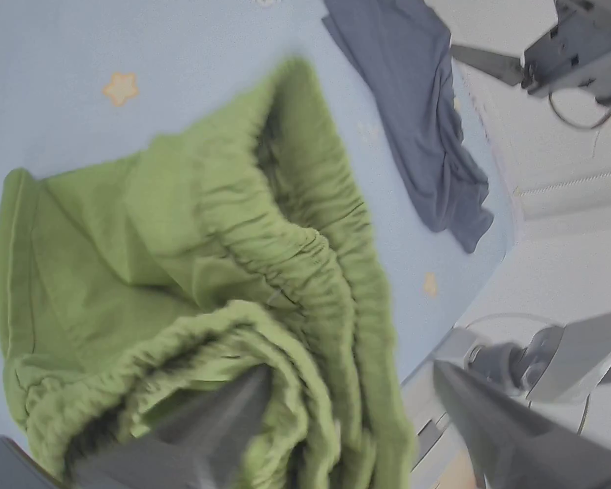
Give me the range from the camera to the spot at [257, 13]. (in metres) The spot at [257, 13] sits about 0.265 m away.
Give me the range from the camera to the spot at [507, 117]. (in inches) 18.8 in, roughly.
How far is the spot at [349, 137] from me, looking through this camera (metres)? I'd say 0.309 m.
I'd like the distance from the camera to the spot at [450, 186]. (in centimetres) 37.4 cm, roughly.
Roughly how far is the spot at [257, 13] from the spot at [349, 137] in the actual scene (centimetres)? My estimate is 21.4 cm.
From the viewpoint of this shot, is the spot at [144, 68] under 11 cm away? No
